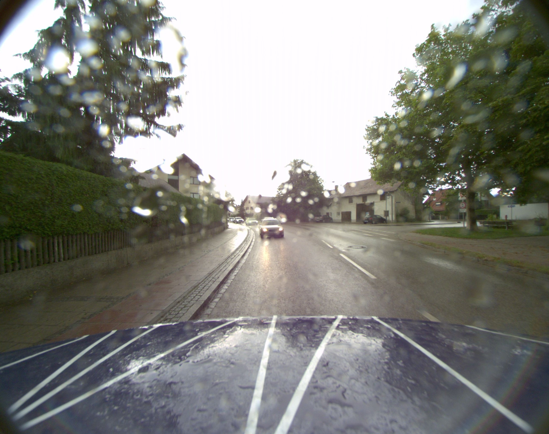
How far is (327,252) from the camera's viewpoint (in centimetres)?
845

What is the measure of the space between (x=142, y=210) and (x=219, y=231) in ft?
40.1

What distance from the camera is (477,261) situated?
571 centimetres

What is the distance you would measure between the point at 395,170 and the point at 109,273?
14.2 m

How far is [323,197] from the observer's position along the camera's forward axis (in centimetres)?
4803

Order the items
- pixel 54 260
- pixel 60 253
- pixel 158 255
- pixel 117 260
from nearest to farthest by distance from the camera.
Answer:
1. pixel 54 260
2. pixel 60 253
3. pixel 117 260
4. pixel 158 255

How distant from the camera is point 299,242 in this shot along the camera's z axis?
12.2 meters

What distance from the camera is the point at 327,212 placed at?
43.8m

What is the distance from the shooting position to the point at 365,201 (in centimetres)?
3544

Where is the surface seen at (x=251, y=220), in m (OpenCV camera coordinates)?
(-4.71, 0.28, 38.38)

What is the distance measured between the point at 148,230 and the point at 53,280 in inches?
122

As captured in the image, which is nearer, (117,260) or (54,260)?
(54,260)

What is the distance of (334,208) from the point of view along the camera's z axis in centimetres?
4183

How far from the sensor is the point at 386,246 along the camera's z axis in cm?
940

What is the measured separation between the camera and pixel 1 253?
3196 mm

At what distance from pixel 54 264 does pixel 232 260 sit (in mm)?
4294

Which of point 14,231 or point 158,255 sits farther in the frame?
point 158,255

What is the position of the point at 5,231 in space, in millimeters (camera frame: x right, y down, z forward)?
(-4456, 197, 3185)

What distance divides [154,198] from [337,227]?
20387mm

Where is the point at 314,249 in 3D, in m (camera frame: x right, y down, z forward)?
(1.86, 1.47, 9.35)

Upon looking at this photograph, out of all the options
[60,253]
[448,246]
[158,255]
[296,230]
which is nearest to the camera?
[60,253]

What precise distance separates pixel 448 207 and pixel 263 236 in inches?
2004

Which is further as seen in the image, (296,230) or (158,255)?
(296,230)
